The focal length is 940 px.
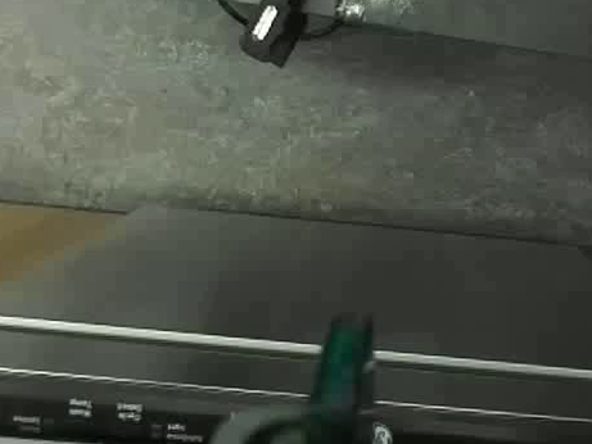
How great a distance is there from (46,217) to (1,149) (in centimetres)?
19.6

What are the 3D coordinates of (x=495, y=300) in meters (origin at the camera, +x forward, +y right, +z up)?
(0.917, 0.198, -0.079)

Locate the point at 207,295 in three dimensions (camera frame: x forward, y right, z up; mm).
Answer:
(845, -75, -65)

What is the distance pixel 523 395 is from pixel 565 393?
3.5cm

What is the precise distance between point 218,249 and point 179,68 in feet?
1.39

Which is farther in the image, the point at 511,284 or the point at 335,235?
the point at 335,235

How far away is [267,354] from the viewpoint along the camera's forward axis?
68.0 centimetres

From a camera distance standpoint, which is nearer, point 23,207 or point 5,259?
point 5,259

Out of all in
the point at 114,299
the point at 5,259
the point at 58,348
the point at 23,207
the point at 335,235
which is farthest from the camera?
the point at 23,207

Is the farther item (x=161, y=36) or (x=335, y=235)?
(x=161, y=36)

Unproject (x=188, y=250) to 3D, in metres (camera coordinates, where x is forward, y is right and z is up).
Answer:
(1.061, -0.115, -0.032)

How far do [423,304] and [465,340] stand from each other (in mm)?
121

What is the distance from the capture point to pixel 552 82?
1336 millimetres

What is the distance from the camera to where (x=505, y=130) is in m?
1.35

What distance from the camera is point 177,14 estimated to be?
1.39 m

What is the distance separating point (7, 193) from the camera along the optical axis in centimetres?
146.8

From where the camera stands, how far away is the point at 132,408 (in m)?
0.60

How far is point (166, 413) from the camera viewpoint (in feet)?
1.93

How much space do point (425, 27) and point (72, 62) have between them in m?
0.95

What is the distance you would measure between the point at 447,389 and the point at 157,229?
2.061ft

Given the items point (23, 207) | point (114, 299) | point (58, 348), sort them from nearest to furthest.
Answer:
point (58, 348)
point (114, 299)
point (23, 207)

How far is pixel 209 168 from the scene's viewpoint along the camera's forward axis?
1.42 m

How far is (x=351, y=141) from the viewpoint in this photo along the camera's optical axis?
54.60 inches
